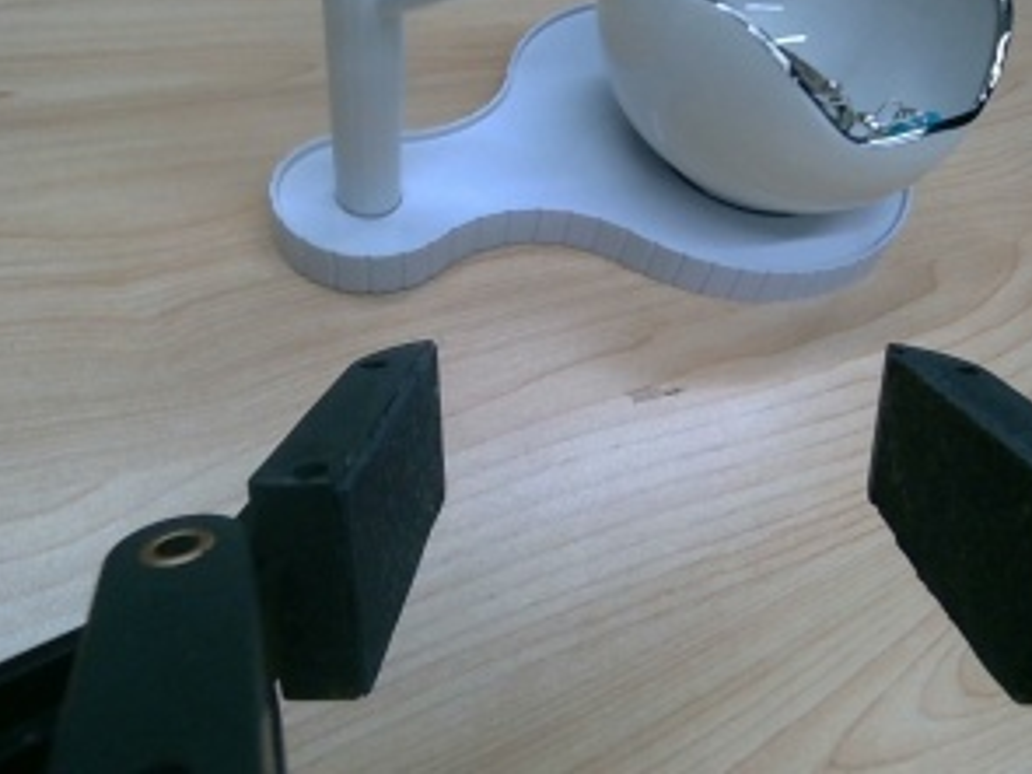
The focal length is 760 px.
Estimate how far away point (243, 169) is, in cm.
25.1
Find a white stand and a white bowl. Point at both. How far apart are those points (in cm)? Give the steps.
White stand: pixel (540, 173), depth ~ 26.1 cm
White bowl: pixel (869, 71), depth ~ 29.0 cm
Difference in the image plane ~ 13.3 cm
Depth difference = 29.0 - 26.1 = 2.9 cm
Total distance = sqrt(difference in the image plane**2 + depth difference**2) = sqrt(13.3**2 + 2.9**2) = 13.6 cm
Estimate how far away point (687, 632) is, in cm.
19.4
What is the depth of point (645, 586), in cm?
19.8
